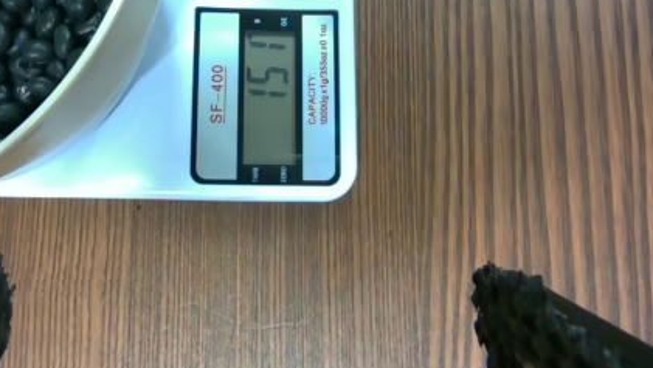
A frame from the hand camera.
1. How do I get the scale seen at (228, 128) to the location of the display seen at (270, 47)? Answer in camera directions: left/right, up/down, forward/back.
1.6 cm right / 3.1 cm up / 0.5 cm forward.
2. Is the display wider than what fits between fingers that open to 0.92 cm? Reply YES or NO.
YES.
